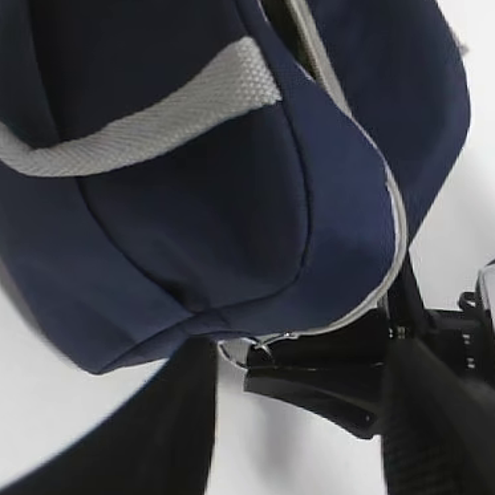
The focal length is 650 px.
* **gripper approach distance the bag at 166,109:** 10.4 centimetres.
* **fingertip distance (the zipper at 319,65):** 17.7 centimetres.
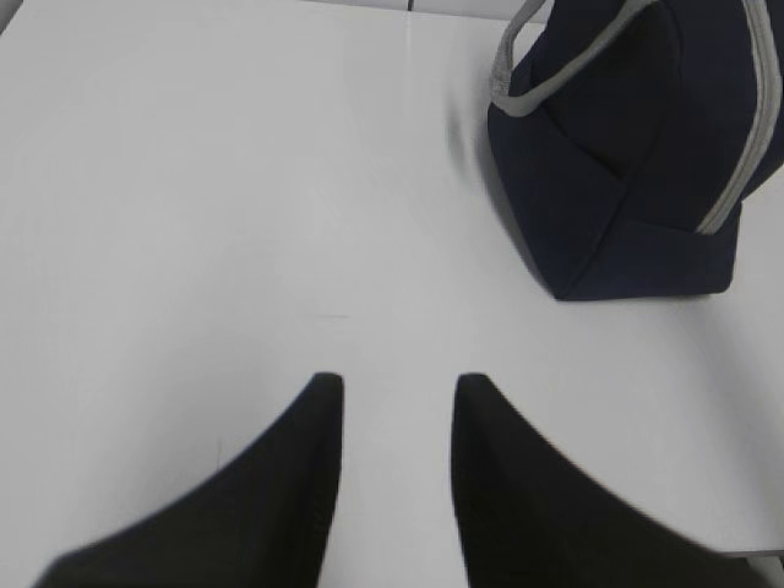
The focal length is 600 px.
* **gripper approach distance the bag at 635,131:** 25.4 centimetres.
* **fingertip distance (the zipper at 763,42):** 31.5 centimetres.
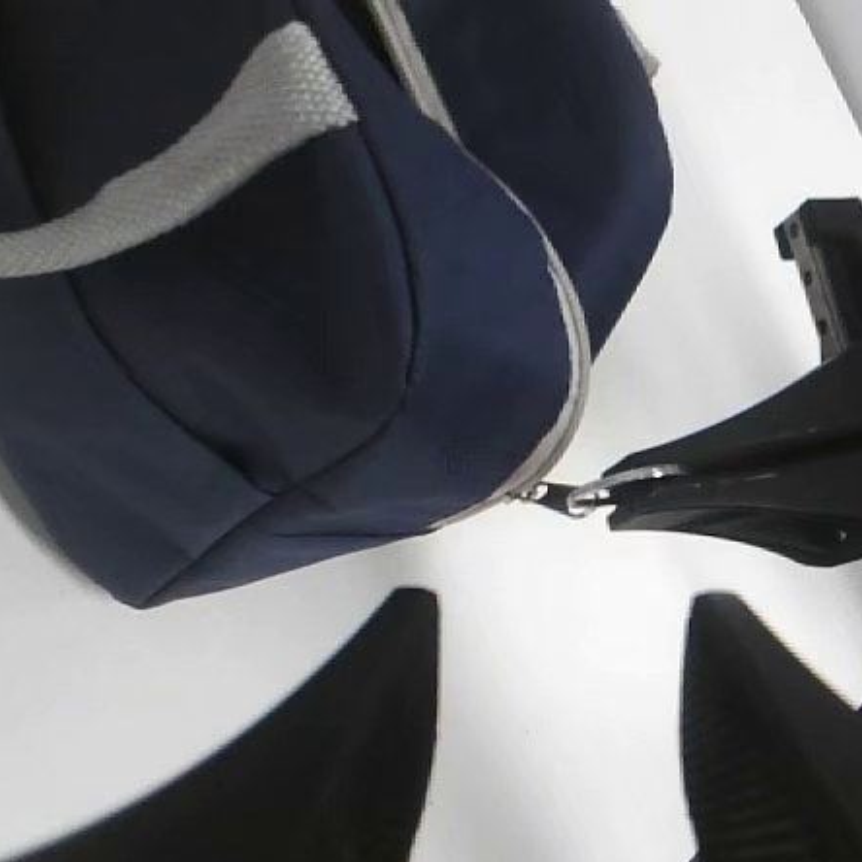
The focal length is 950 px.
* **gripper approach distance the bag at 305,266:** 8.9 centimetres.
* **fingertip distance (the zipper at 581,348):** 12.2 centimetres.
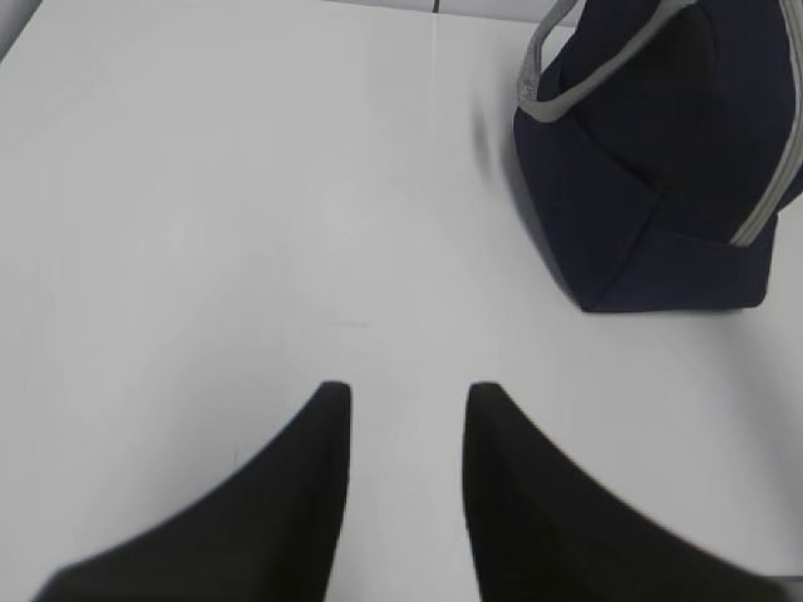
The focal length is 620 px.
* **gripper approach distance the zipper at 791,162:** 23.1 centimetres.
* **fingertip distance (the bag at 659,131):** 29.3 centimetres.
